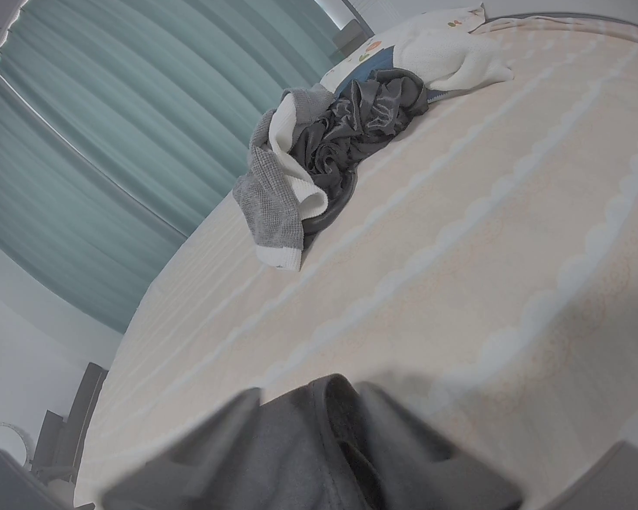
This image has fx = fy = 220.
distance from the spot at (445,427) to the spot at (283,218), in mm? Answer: Around 226 millimeters.
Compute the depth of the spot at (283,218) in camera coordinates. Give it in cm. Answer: Around 24.4 centimeters.
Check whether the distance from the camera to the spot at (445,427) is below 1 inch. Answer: No.
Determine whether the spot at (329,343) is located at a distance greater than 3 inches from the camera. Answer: Yes.
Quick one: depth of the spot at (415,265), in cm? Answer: Around 15.0 centimeters.
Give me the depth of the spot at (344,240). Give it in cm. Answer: Around 21.9 centimeters.
